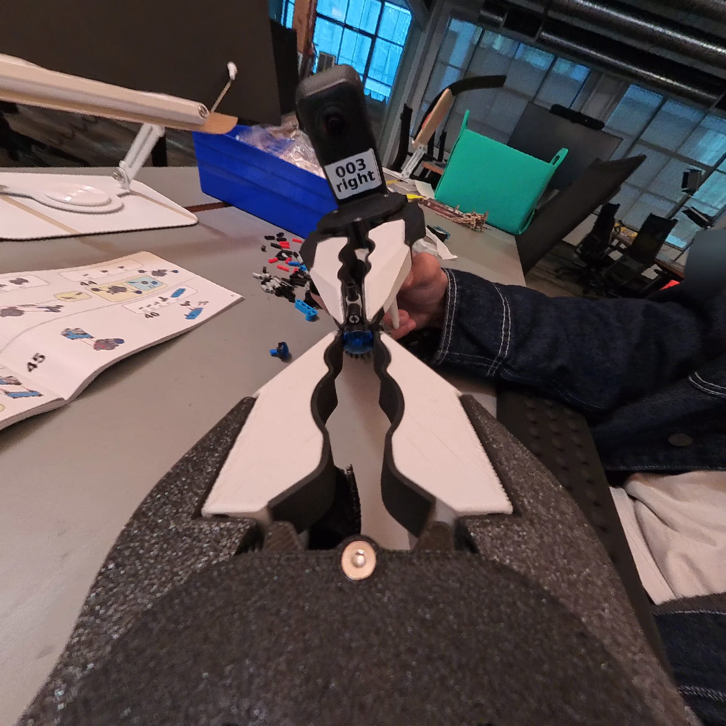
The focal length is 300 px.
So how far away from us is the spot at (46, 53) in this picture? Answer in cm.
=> 24.9 cm
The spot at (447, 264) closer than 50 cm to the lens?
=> No
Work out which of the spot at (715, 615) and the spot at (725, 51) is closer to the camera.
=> The spot at (715, 615)
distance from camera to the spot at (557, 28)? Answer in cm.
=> 434.0 cm
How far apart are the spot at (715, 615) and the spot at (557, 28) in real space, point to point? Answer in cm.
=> 692.1 cm
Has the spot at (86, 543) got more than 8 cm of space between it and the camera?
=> Yes
